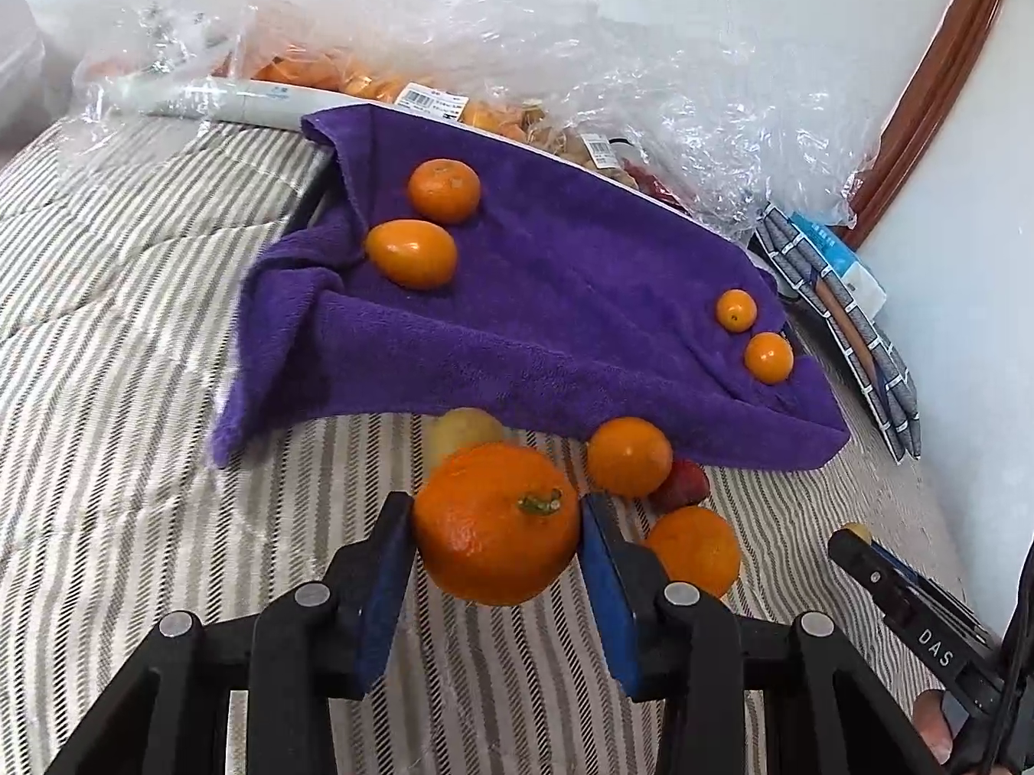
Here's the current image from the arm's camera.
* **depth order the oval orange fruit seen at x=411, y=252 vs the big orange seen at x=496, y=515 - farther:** the oval orange fruit
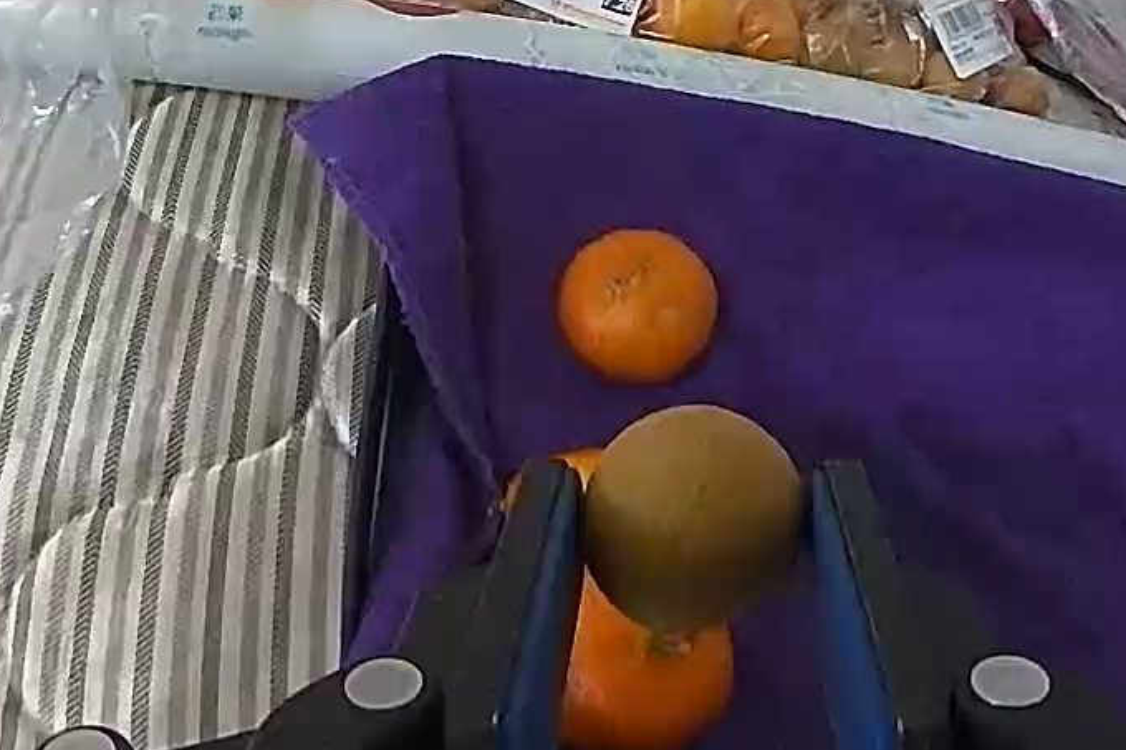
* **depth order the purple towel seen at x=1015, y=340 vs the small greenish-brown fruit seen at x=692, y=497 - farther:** the purple towel
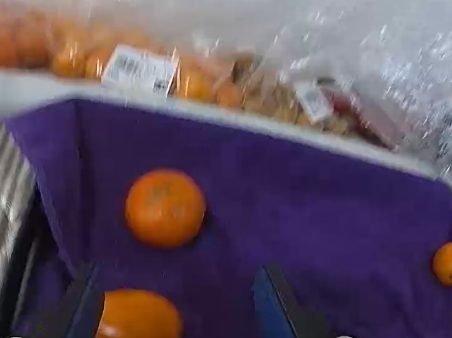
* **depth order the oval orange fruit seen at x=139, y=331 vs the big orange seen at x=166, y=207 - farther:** the big orange
